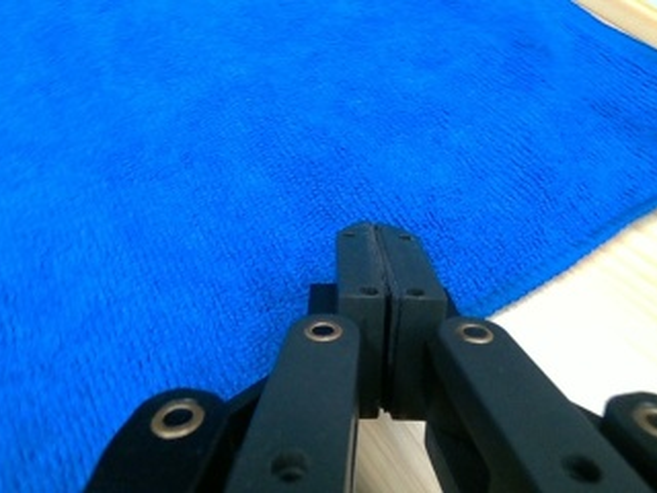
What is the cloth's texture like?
It looks soft and fuzzy, with fine ribbed rows.

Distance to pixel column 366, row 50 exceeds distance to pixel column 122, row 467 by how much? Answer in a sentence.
In this image, pixel column 366, row 50 is behind pixel column 122, row 467 by roughly 132 mm.

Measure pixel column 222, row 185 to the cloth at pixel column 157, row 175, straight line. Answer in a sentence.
The segment joining pixel column 222, row 185 and the cloth at pixel column 157, row 175 has a length of 26 mm.

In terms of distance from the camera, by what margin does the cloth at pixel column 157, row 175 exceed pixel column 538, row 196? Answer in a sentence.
The depth offset of the cloth at pixel column 157, row 175 relative to pixel column 538, row 196 is 23 mm.

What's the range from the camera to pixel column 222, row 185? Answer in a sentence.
From the viewpoint of this photo, pixel column 222, row 185 is 152 mm away.

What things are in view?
A blue cloth on a pale wood-look surface, with a black gripper in front.

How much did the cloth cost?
Can't tell from the photo.

